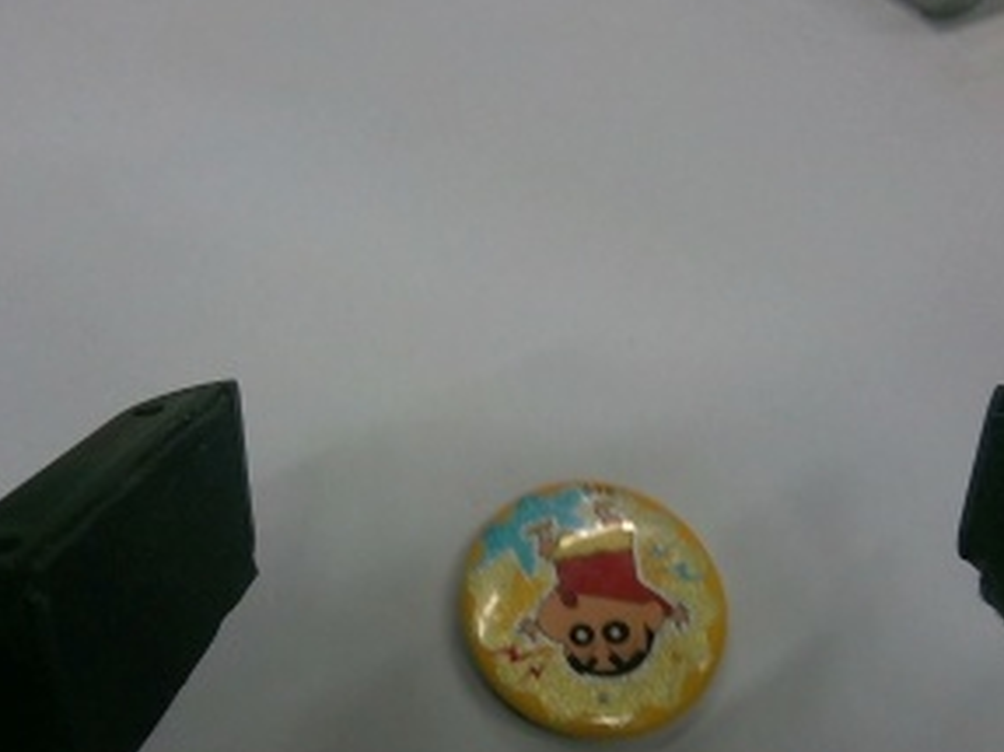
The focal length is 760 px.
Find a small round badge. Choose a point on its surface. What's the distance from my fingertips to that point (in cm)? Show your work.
Where the fingertips would meet: at (600, 435), depth ≈ 11.4 cm
Small round badge: at (592, 596), depth ≈ 13.0 cm
Forward = object depth - fingertip depth = 13.0 - 11.4 = 1.6 cm
Right of the fingertips ≈ 0.0 cm
Down from the fingertips ≈ 2.9 cm
Straight-line distance = √(forward² + right² + down²) = √(1.6² + 0.0² + 2.9²) = 3.3 cm
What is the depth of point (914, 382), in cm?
16.8
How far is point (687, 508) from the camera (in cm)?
14.6
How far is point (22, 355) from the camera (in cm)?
15.5
